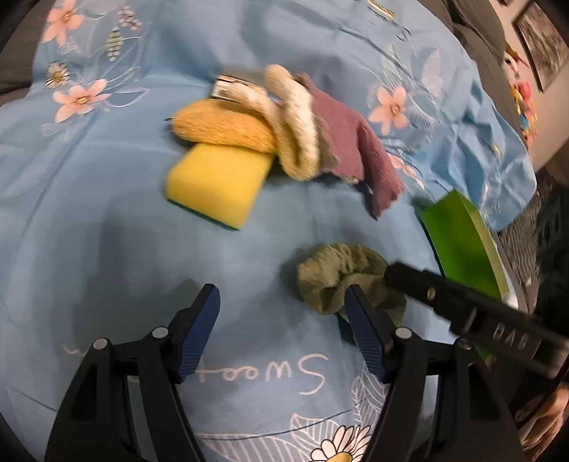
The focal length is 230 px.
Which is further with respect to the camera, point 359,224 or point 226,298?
point 359,224

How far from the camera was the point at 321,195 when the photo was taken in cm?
22.7

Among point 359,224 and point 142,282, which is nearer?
point 142,282

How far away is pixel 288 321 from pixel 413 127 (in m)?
0.391

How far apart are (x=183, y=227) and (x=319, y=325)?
120 millimetres

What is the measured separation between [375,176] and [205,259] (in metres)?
0.197

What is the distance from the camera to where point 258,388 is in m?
0.112

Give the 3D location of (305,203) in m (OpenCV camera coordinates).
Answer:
(0.020, -0.026, 0.211)

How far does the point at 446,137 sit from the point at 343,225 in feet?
1.444

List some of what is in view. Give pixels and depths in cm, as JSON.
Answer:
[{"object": "yellow sponge", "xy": [218, 181], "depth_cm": 14.7}, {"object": "small printed packet", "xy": [229, 90], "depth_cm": 16.2}, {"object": "fluffy orange cloth", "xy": [222, 126], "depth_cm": 15.8}, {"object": "cream fuzzy cloth", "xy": [299, 130], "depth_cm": 14.9}, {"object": "olive cloth", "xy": [339, 273], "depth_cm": 16.0}]

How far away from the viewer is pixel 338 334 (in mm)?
152

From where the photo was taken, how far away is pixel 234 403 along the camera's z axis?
101mm

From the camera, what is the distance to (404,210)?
0.287 m

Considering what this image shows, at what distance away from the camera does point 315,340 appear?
0.144 m

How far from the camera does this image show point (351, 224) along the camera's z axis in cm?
22.2

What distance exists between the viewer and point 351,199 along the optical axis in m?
0.245

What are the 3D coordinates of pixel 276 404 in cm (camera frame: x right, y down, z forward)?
(-0.5, 10.8, 10.9)

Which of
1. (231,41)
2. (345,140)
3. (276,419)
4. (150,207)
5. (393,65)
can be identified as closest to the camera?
(276,419)
